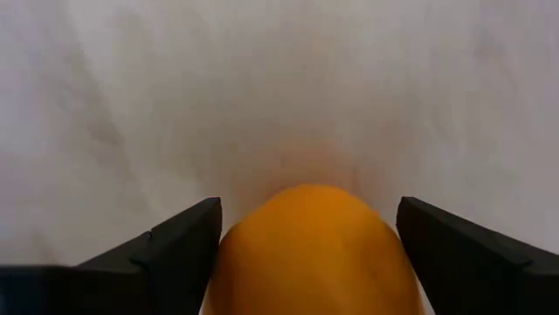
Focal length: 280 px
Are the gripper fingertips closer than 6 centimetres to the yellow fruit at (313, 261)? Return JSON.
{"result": true}

